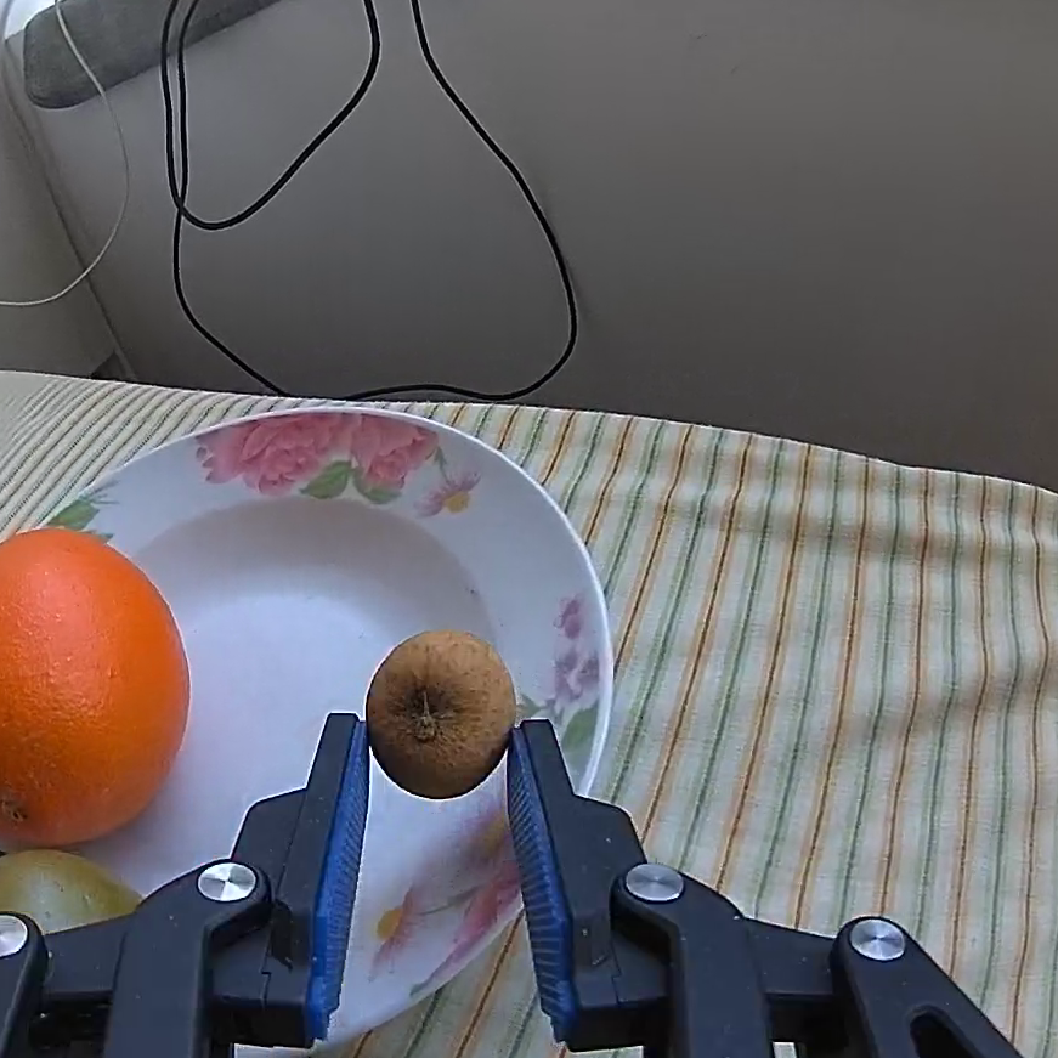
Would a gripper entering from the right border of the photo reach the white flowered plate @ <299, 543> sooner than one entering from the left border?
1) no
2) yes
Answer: 1
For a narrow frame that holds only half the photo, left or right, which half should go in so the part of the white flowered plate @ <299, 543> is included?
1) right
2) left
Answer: 2
